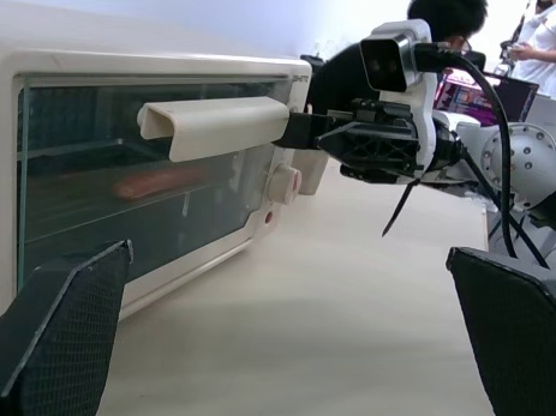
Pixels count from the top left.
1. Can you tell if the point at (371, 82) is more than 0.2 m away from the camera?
Yep
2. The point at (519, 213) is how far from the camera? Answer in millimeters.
396 mm, roughly.
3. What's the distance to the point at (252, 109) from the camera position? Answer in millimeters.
Close to 306 mm.
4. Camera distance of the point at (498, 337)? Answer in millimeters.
82 mm or so.
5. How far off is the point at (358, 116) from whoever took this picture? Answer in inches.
About 13.9 in.
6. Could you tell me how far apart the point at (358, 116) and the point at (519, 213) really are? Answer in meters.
My estimate is 0.163 m.
